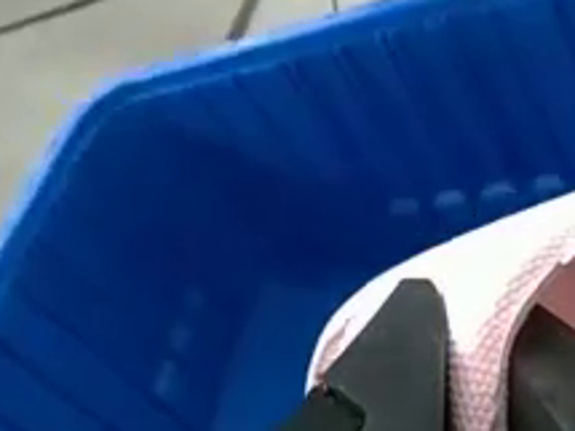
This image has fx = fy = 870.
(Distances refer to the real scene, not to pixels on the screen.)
d(the spot at pixel x=300, y=183, the spot at pixel x=140, y=293): 12 centimetres
distance between the spot at pixel x=266, y=426 and the spot at pixel x=46, y=263: 18 centimetres
larger camera distance the spot at pixel x=520, y=314 or the spot at pixel x=263, y=178: the spot at pixel x=263, y=178
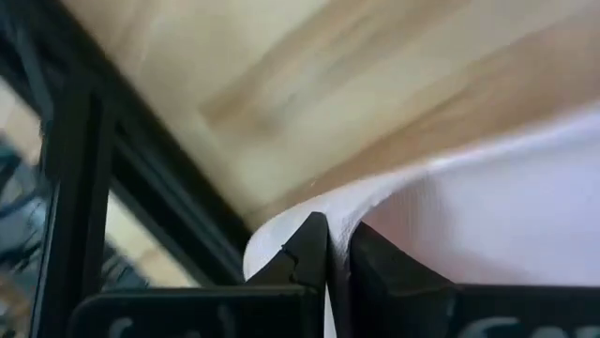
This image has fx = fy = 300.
d(the spot at pixel x=481, y=193, the spot at pixel x=232, y=308): 12 centimetres
distance between the spot at pixel x=484, y=312 and the spot at pixel x=523, y=182: 11 centimetres
larger camera distance the spot at pixel x=484, y=312 or the spot at pixel x=274, y=276: the spot at pixel x=274, y=276
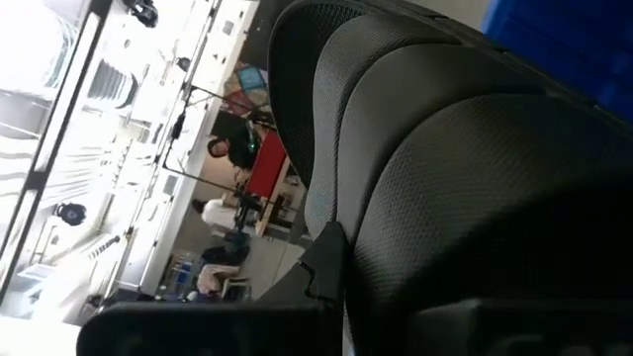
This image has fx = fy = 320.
d(the spot at pixel x=610, y=175, the spot at pixel x=460, y=267): 3 centimetres
distance between the spot at pixel x=511, y=85 and the spot at pixel x=435, y=106: 2 centimetres
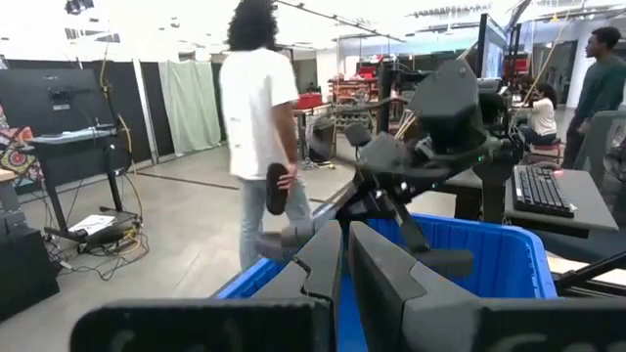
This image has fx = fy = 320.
d(the spot at pixel x=7, y=209, the spot at pixel x=11, y=237): 26 centimetres
distance between the spot at pixel x=58, y=337 and the spot at pixel x=111, y=244: 133 centimetres
